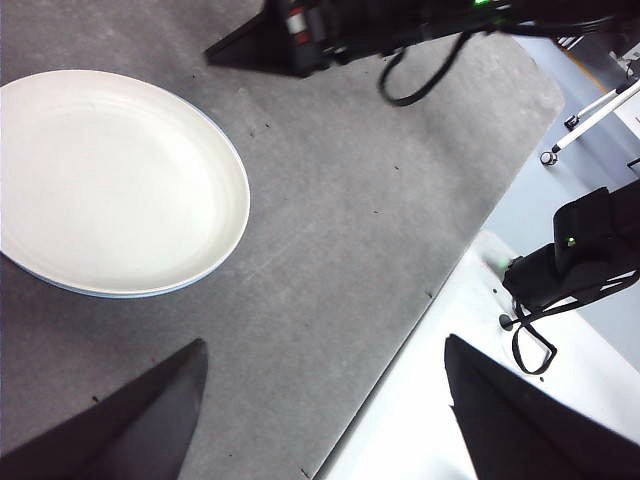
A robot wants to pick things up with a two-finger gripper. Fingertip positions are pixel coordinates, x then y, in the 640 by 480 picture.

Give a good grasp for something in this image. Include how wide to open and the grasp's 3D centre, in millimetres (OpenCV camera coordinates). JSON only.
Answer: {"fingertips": [[413, 87], [428, 103]], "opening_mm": 31, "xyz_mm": [128, -200, 628]}

